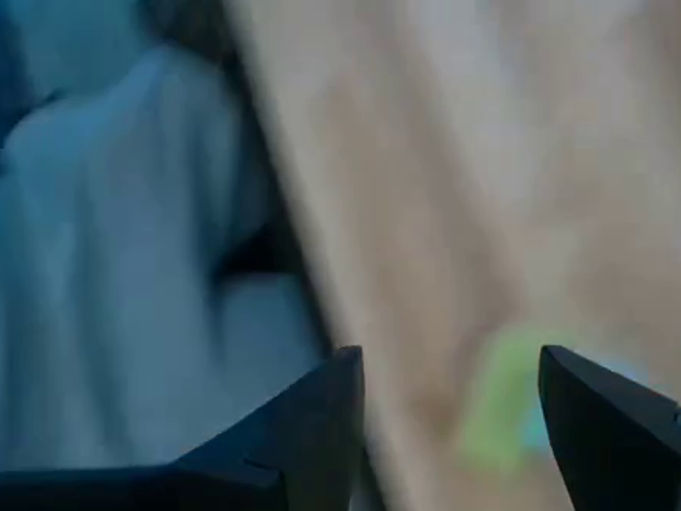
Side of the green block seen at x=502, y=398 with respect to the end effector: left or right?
Right for the green block seen at x=502, y=398.
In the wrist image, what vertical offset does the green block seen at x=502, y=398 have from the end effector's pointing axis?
Should be 0.079 m down.
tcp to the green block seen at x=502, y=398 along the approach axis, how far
0.106 m from the fingertips.
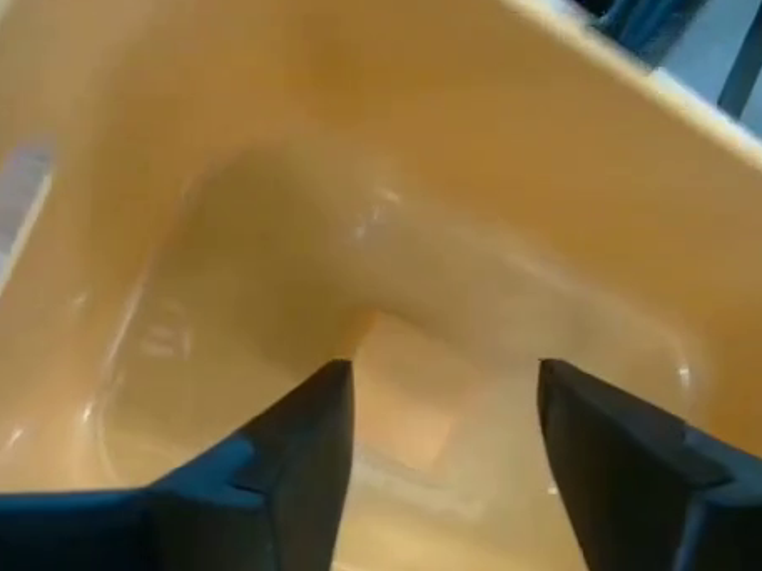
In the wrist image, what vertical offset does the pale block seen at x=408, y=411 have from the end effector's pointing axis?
Should be 0.033 m down.
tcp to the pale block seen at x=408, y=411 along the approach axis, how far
0.039 m from the fingertips.
